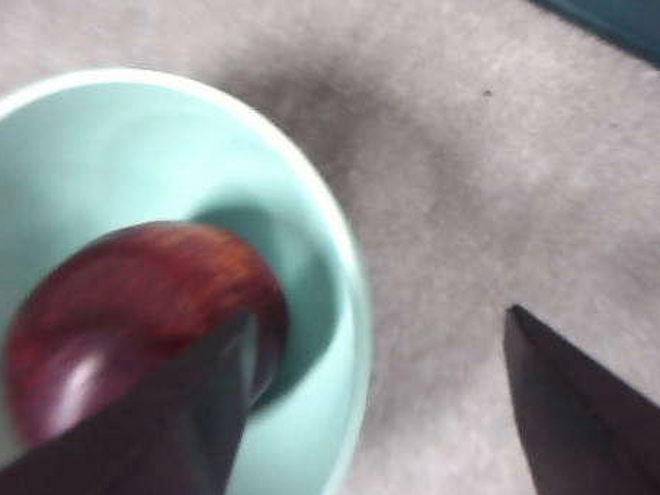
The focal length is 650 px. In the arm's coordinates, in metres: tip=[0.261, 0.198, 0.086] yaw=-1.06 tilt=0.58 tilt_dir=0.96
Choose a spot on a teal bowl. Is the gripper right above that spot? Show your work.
Teal bowl: at (92, 153)
Going straight down, the gripper lands at: (438, 311)
Gap right in the image ≈ -0.088 m
Gap up in the image ≈ 0.043 m
Image right, in the arm's axes = (cos(yaw), sin(yaw)) = (cos(-1.06), sin(-1.06)) = (0.489, -0.872)
Image up, in the arm's axes = (-sin(yaw), cos(yaw)) = (0.872, 0.489)
Move = gap right · image right + gap up · image up = -0.088 · (0.489, -0.872) + 0.043 · (0.872, 0.489) = (-0.006, 0.098) m
New position = tip + move = (0.261, 0.198) + (-0.006, 0.098) = (0.255, 0.296) m
Length of the move = √((-0.006)² + 0.098²) = 0.098 m
Lined up (within 0.02 m)? 0.098 ≥ 0.02, so no
